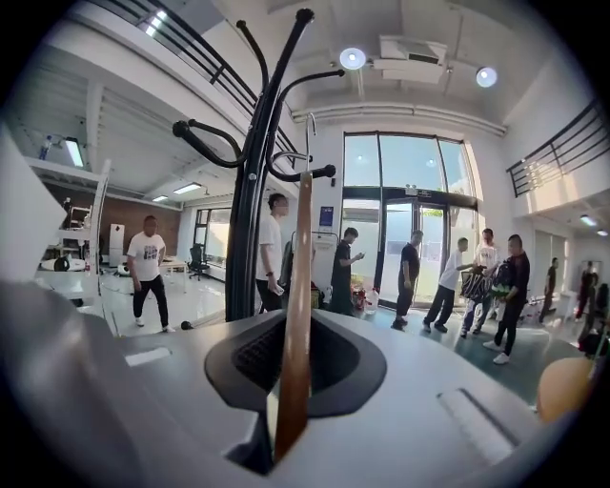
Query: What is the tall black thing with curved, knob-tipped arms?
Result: A coat rack
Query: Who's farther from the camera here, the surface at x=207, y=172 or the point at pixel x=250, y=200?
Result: The surface at x=207, y=172.
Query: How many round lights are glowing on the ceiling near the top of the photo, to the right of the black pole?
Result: There are two round lights glowing there.
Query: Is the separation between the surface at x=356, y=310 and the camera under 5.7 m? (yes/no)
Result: Yes.
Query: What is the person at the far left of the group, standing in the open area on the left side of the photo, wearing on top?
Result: That person is wearing a white T-shirt with a dark print on the front.
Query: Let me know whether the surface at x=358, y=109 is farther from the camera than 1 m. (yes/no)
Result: Yes.
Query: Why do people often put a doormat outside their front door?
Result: It lets people wipe dirt and water off their shoes before they come inside.
